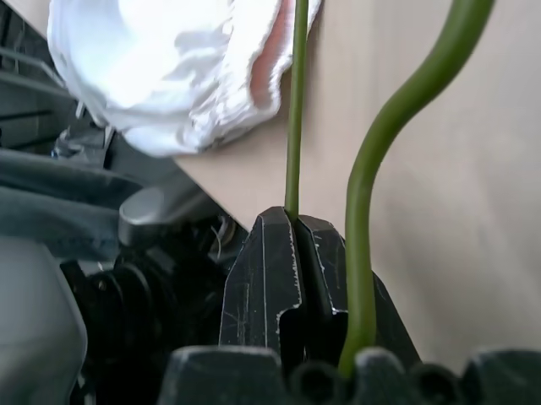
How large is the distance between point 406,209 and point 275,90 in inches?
2.96

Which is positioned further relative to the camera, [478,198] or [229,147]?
[229,147]

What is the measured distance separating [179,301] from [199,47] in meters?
0.209

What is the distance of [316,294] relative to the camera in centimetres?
6.3

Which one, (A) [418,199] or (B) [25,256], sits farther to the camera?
(B) [25,256]

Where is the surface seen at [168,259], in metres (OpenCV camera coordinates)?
(-0.095, 0.054, 0.313)

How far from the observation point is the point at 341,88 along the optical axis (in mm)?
139

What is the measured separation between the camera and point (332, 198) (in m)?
0.138

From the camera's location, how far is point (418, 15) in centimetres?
12.1

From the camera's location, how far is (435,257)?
114 mm

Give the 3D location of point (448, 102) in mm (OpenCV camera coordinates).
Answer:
(61, -34, 114)

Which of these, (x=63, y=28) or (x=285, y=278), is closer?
(x=285, y=278)

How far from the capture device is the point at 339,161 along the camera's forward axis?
0.137m

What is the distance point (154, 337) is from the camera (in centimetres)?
27.1

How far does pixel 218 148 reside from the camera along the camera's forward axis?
0.181 m

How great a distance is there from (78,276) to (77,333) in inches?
2.31

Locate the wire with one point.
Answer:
(294,126)

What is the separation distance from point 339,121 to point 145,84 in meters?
0.115
